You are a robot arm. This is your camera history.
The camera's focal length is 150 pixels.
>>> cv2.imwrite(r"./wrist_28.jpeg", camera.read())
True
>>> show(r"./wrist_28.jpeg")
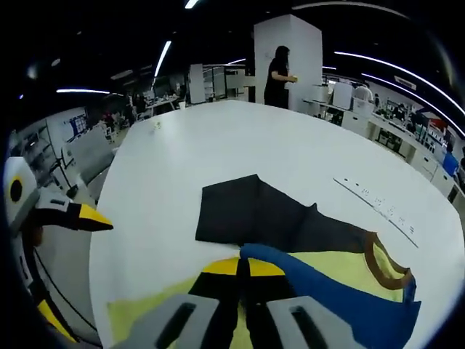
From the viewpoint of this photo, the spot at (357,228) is 8 in away.
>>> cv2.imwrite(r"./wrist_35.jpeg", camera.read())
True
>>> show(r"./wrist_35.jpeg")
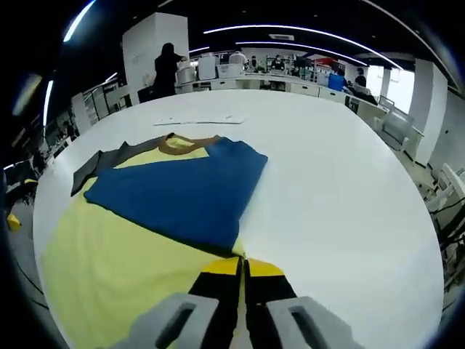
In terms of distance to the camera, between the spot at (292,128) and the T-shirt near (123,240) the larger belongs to the spot at (292,128).
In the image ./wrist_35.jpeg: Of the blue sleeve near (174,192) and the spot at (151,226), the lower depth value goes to the spot at (151,226).
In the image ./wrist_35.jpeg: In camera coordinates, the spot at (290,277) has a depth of 4 in.
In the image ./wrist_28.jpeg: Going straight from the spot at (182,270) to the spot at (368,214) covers 14 in.
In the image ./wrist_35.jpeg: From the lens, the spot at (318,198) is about 7 in away.
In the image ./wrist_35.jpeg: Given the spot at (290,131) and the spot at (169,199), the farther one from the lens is the spot at (290,131).
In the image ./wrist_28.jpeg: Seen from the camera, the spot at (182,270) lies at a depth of 7 in.
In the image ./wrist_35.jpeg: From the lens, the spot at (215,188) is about 7 in away.
